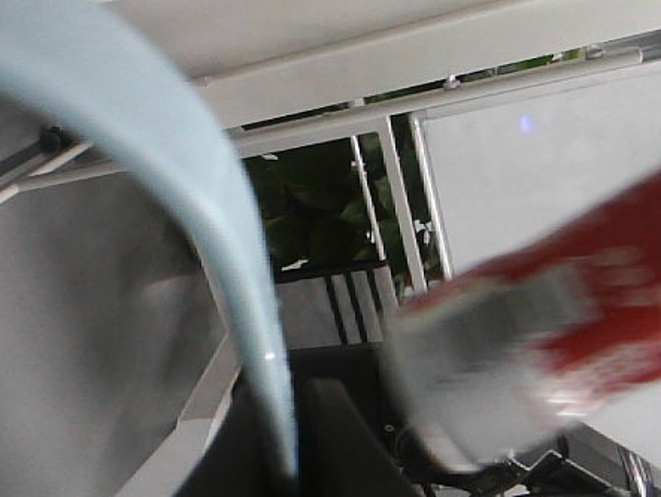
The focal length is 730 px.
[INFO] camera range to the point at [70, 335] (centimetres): 167
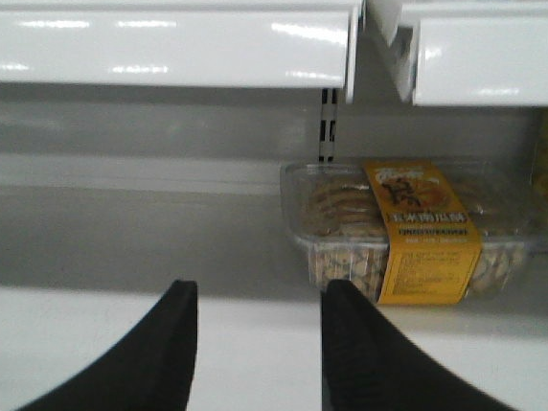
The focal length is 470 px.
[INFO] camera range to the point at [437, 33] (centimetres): 16
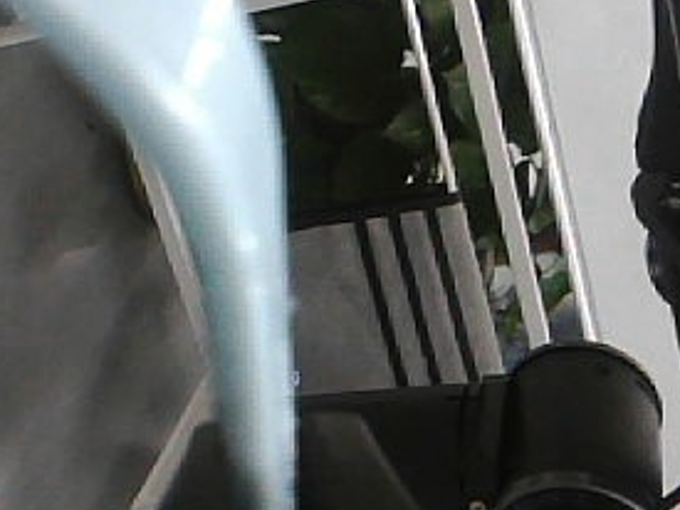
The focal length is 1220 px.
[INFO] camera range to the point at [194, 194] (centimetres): 8
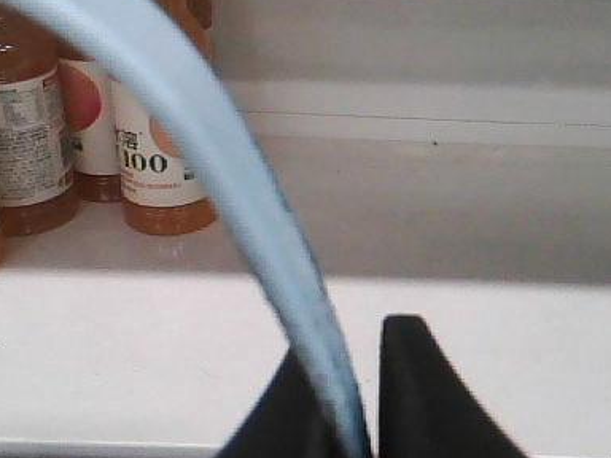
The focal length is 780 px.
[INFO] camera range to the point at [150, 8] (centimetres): 8
